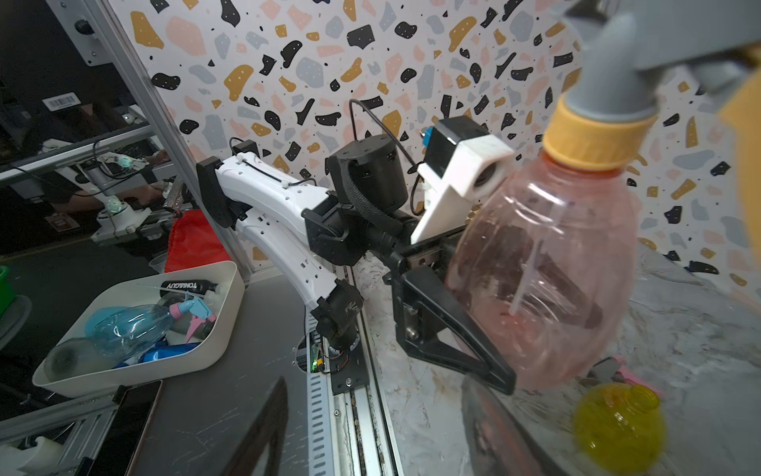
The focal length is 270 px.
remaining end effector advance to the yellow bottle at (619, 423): 14 centimetres
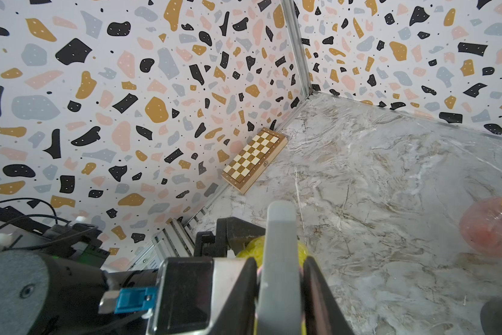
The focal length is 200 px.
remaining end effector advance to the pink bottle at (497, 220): 20 centimetres
